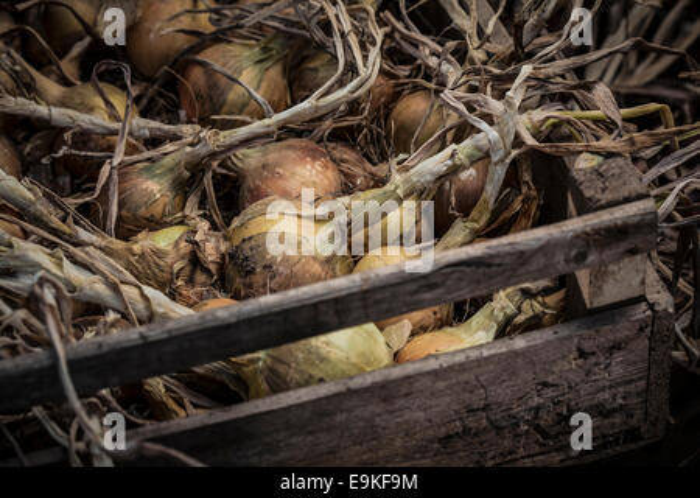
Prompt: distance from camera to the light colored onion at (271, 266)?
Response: Around 31.6in

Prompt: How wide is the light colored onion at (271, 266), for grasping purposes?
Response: Around 3.1in

